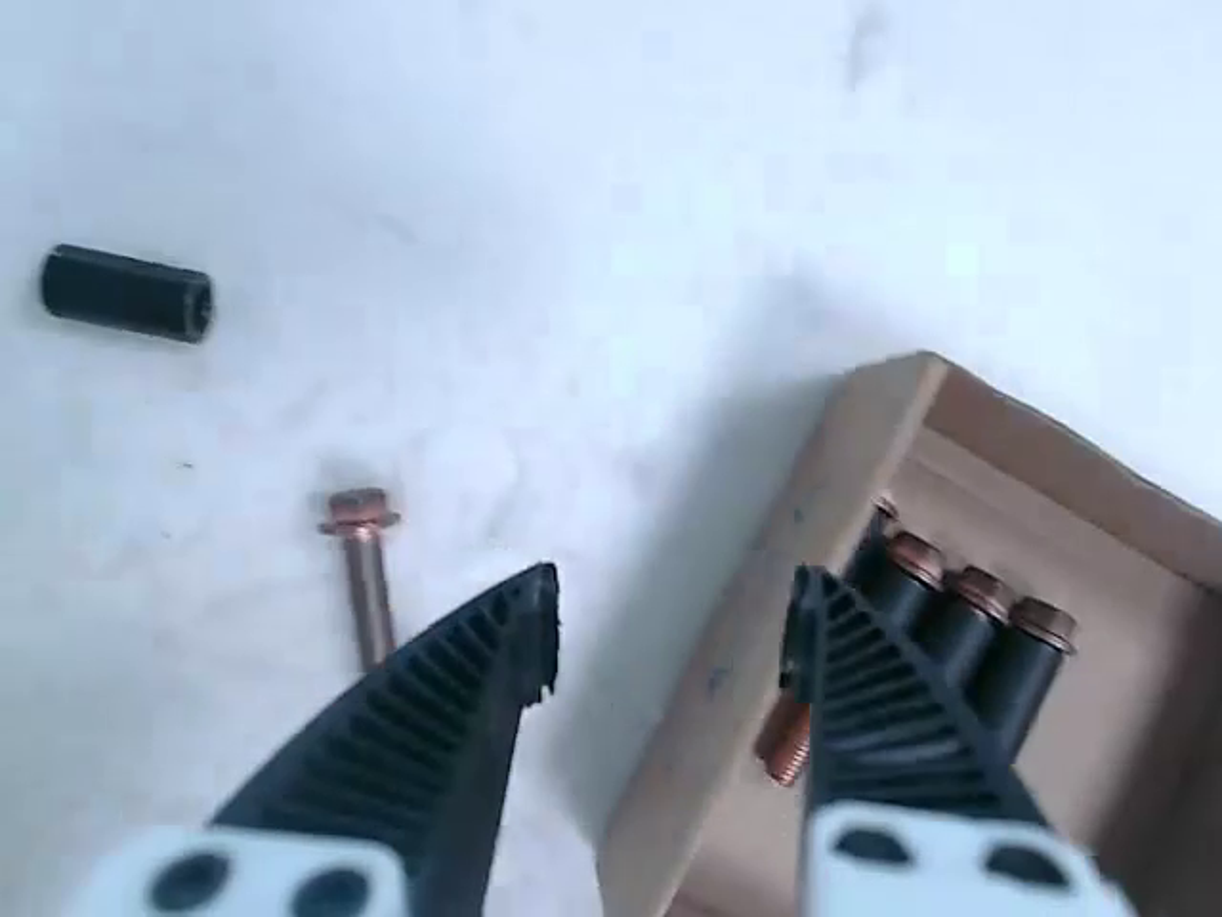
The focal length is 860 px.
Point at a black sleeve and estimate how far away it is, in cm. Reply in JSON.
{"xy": [126, 295], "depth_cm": 20.1}
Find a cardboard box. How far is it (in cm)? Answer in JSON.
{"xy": [726, 669], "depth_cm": 20.3}
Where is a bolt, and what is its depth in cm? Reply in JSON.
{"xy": [359, 575], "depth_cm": 21.3}
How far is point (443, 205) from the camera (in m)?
0.224
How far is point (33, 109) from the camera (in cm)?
21.4
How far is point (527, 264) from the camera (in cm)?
22.6
